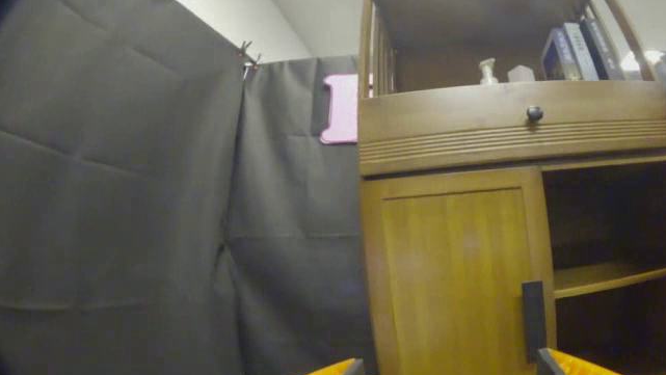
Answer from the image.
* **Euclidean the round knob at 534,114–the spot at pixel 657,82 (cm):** 24.9
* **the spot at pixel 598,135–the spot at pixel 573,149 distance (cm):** 5.0
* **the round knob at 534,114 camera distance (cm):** 37.6
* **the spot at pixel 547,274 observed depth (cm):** 35.0
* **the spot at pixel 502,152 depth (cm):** 39.3
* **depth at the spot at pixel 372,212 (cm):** 42.7
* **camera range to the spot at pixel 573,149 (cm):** 35.9
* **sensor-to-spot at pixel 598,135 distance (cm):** 34.5
